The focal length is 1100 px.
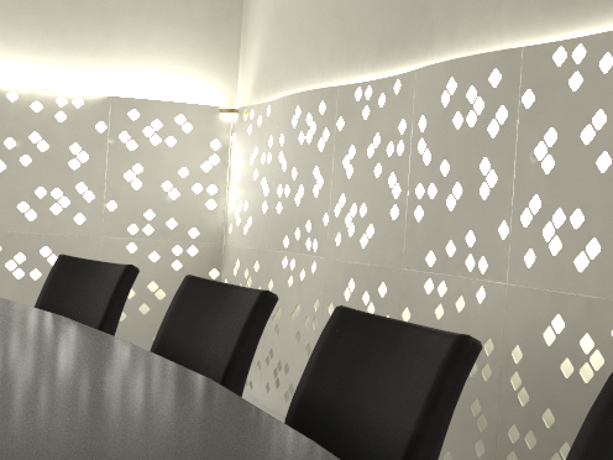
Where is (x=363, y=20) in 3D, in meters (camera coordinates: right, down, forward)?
(0.21, -0.78, 4.13)

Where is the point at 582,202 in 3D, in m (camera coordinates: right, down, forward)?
(0.68, -0.07, 2.77)

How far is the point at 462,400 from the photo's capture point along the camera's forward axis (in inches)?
127

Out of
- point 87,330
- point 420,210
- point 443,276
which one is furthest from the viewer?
point 420,210

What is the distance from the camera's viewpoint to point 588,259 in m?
2.72

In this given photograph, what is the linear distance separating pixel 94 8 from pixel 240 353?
3.37 meters

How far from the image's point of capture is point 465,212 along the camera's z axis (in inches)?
130

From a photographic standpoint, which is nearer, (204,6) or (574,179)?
(574,179)

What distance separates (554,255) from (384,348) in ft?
4.10

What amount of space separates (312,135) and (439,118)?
975 millimetres

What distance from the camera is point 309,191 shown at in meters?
4.35

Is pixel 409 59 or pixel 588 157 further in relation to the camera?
pixel 409 59

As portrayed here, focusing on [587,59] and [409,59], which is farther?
[409,59]

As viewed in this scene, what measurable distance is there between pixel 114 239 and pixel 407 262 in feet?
6.21

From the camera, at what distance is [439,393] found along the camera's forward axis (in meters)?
1.49

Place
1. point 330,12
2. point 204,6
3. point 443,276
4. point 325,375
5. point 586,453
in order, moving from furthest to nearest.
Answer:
point 204,6
point 330,12
point 443,276
point 325,375
point 586,453

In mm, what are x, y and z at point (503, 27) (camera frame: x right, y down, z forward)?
(577, -594, 3272)

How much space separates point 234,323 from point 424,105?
5.06ft

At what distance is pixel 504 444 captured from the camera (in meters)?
3.03

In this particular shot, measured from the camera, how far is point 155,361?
5.70 feet

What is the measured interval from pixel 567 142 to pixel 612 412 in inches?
68.9

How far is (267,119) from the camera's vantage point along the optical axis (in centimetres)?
484

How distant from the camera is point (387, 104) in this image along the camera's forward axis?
12.5 ft
